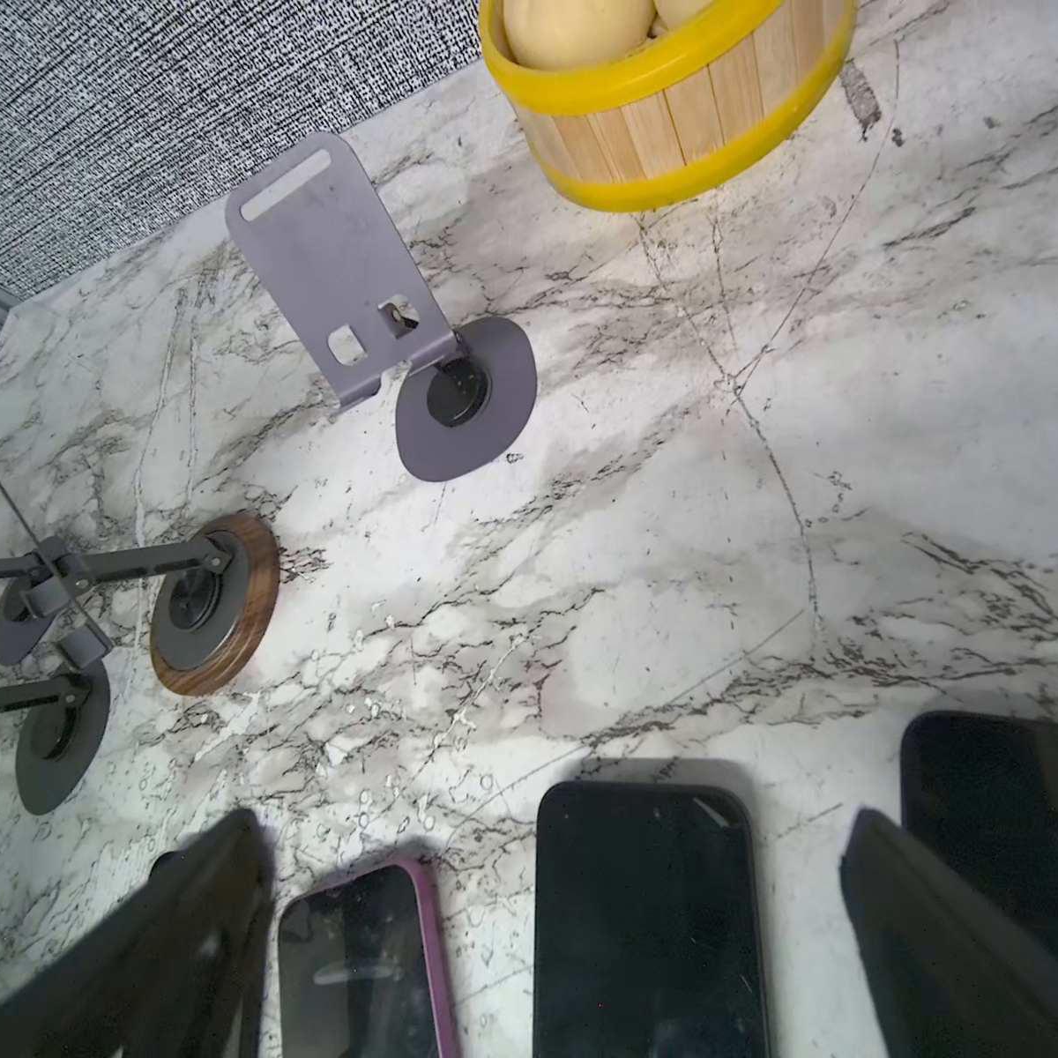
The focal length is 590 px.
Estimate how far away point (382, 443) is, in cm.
31.8
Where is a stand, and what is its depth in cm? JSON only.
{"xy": [309, 222], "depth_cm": 21.9}
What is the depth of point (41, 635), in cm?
40.8
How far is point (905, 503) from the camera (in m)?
0.195
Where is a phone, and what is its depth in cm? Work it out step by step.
Position in the image: (650, 982)
Edge pixels: (535, 919), (757, 919)
Apparent size = 757 - 535 = 222 px
True size ≈ 7.2 cm
Depth = focal length × true size / apparent size = 590 × 7.2 / 222 = 19.1 cm
